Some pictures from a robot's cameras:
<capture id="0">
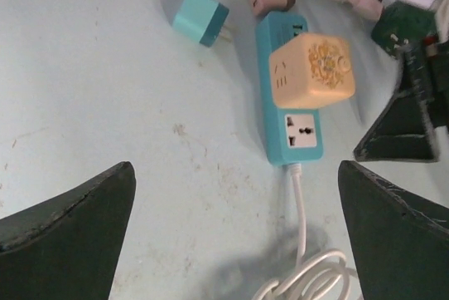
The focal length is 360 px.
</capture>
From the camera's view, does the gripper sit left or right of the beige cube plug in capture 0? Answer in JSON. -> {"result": "left"}
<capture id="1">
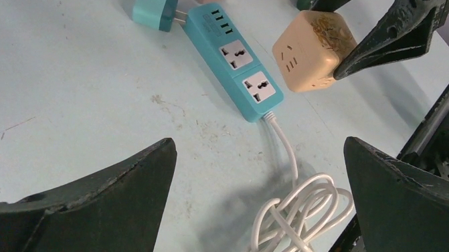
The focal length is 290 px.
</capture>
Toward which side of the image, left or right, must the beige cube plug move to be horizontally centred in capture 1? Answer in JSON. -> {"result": "left"}
